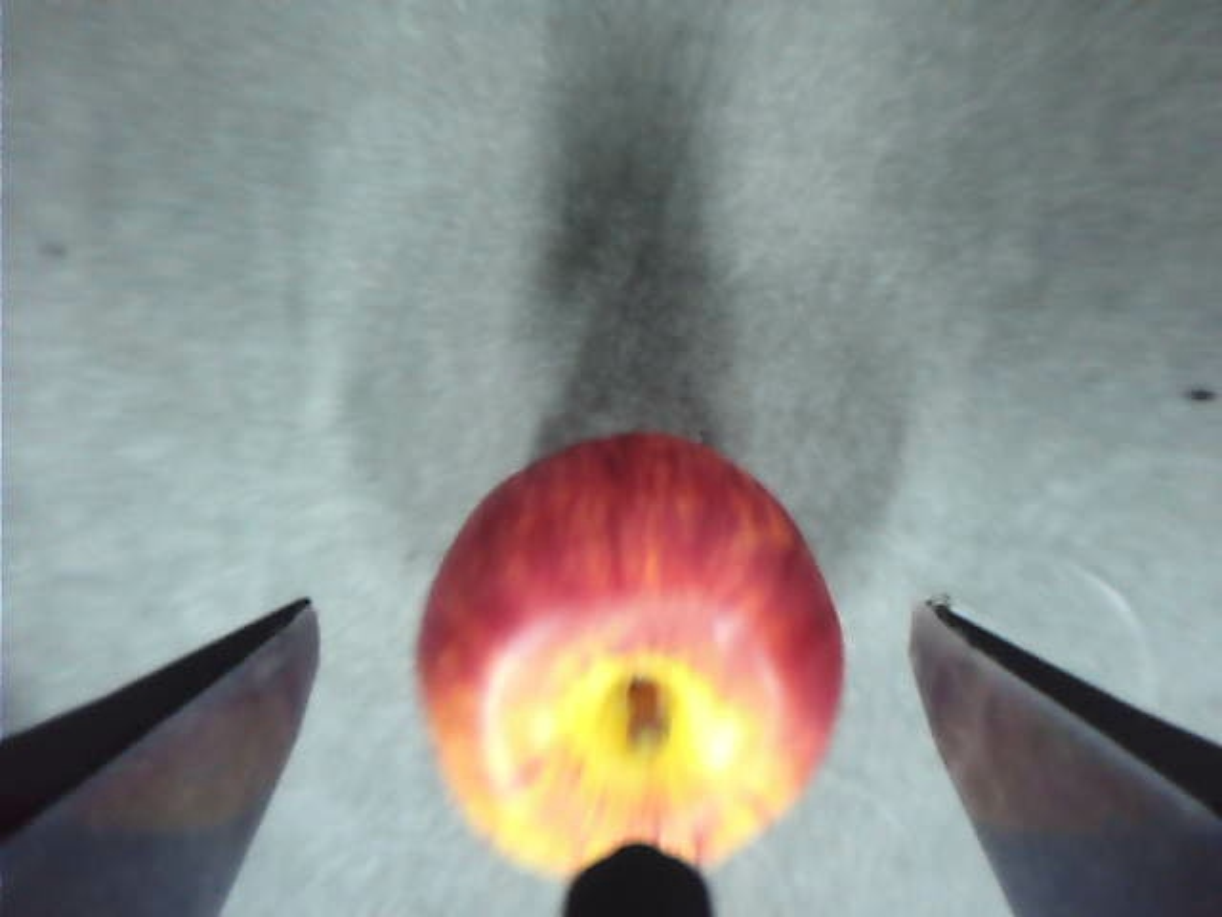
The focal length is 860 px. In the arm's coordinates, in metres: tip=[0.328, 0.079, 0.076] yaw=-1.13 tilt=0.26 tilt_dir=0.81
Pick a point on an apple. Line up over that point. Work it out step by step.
Apple: pixel (631, 650)
Going straight down, the gripper lands at: (625, 621)
Gap right in the picture ≈ 0.002 m
Gap up in the picture ≈ 0.000 m
Picture right, in the arm's axes = (cos(yaw), sin(yaw)) = (cos(-1.13), sin(-1.13)) = (0.427, -0.904)
Picture up, in the arm's axes = (-sin(yaw), cos(yaw)) = (0.904, 0.427)
Move = gap right * picture right + gap up * picture up = 0.002 * (0.427, -0.904) + 0.000 * (0.904, 0.427) = (0.001, -0.002) m
New position = tip + move = (0.328, 0.079) + (0.001, -0.002) = (0.329, 0.077) m
Length of the move = sqrt(0.001^2 + (-0.002)^2) = 0.002 m
Already lined up (within 0.02 m)? 0.002 < 0.02, so yes
